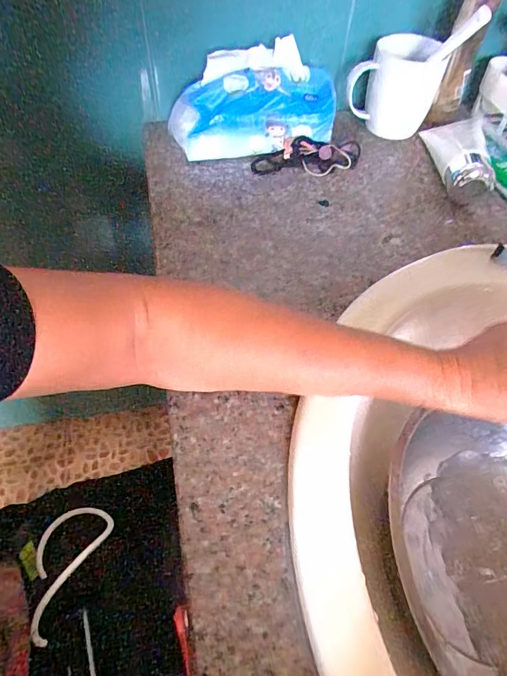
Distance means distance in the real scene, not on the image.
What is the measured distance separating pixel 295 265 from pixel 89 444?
899 millimetres

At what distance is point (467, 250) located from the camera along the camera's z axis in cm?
40.9

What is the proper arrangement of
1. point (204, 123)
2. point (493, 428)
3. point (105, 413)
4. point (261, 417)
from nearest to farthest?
point (261, 417), point (493, 428), point (204, 123), point (105, 413)

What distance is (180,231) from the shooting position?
1.457 feet

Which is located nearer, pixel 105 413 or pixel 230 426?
pixel 230 426

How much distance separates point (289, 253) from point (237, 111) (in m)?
0.202

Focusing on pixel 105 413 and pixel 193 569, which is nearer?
pixel 193 569

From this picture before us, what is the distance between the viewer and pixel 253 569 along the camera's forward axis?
26.2 centimetres

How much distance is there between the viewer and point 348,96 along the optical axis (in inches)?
20.78

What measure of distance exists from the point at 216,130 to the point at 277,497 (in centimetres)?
42.3

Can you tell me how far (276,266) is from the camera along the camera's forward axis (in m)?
0.426

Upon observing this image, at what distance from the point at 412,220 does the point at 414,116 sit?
17.7cm

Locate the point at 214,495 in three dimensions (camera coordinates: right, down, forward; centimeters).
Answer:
(-2.7, 10.7, 28.8)

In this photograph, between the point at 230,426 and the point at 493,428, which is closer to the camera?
the point at 230,426

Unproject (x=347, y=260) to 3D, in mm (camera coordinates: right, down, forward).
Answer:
(96, -79, 431)

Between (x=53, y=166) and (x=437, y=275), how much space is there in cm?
49.3

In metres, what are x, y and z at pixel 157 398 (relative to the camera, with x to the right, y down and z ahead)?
(-0.260, 0.166, 1.153)

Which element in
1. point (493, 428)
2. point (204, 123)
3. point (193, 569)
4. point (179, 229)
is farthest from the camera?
point (204, 123)

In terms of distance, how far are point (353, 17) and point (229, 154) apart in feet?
0.820

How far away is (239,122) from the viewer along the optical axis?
51.1 centimetres

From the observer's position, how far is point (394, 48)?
0.512 m

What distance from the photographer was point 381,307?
380mm

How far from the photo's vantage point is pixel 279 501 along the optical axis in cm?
28.6
